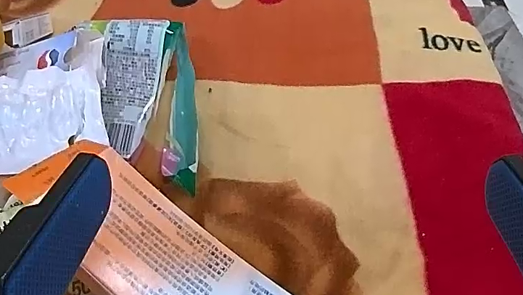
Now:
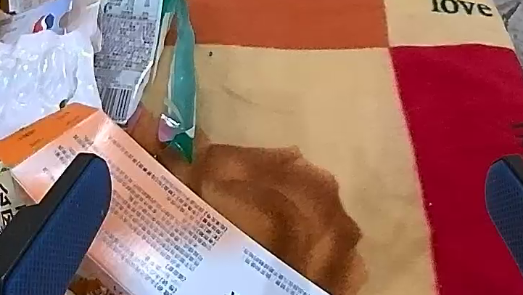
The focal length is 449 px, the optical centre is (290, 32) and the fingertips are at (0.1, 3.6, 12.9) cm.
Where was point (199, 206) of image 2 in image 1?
[206, 240]
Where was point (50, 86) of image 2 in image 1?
[59, 122]
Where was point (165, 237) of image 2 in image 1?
[176, 270]
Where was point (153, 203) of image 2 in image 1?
[164, 238]
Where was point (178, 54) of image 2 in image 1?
[178, 90]
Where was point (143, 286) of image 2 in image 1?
out of view
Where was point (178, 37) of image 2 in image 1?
[179, 73]
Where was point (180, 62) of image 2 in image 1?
[181, 98]
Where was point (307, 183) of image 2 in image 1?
[306, 216]
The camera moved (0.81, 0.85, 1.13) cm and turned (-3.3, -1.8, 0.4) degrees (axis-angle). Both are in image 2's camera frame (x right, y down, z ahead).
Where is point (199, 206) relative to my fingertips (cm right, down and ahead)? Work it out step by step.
Match in image 1: (206, 240)
Lens distortion: noticeable, but triangulation still works here
Without the rotation = (206, 240) rotated by (3.3, 1.8, -0.4) degrees = (224, 209)
Parallax in x = 224 - 199 = 25 px
Pixels from centre = 224 - 290 = -66 px
Depth = (focal length * move right - pixels from centre * move ahead) / parallax = (449 * 0.81 - (-66) * 1.13) / 25 = (363.69 - (-74.58)) / 25 = 438.27 / 25 = 17.5 cm
Right of the camera: about -3.8 cm
Down from the camera: about 7.3 cm
From the fingertips = (right, down, depth) - fingertips = (-3.8, 7.3, 17.5) - (0.1, 3.6, 12.9) = (-3.9, 3.7, 4.6) cm
Between the fingers? no
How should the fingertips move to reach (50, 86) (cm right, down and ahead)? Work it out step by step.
Match in image 1: (59, 122)
Lens distortion: noticeable, but triangulation still works here
Without the rotation = (59, 122) rotated by (3.3, 1.8, -0.4) degrees = (79, 96)
Parallax in x = 79 - 50 = 29 px
Pixels from centre = 79 - 290 = -211 px
Depth = (focal length * move right - pixels from centre * move ahead) / parallax = (449 * 0.81 - (-211) * 1.13) / 29 = (363.69 - (-238.43)) / 29 = 602.12 / 29 = 20.8 cm
Right of the camera: about -12.5 cm
Down from the camera: about 2.8 cm
From the fingertips = (right, down, depth) - fingertips = (-12.5, 2.8, 20.8) - (0.1, 3.6, 12.9) = (-12.6, -0.8, 7.9) cm
Between the fingers? no
